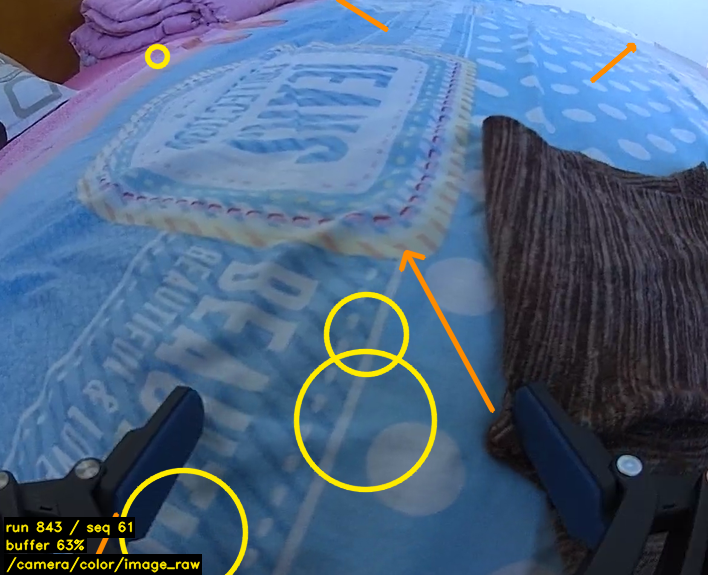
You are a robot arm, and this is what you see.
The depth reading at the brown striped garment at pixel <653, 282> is 4.9 inches.
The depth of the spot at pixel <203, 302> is 5.4 inches.
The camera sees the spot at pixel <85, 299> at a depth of 5.6 inches.
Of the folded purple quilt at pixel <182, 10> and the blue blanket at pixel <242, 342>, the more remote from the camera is the folded purple quilt.
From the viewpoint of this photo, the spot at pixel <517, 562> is 2.9 inches away.
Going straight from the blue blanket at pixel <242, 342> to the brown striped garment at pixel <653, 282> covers 6.8 inches.
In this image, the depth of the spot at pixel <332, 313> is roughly 5.2 inches.
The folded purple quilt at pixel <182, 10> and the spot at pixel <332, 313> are 31.1 inches apart.
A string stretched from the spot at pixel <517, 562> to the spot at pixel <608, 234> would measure 5.7 inches.
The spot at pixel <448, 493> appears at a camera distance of 3.6 inches.
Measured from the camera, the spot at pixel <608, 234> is 5.7 inches away.
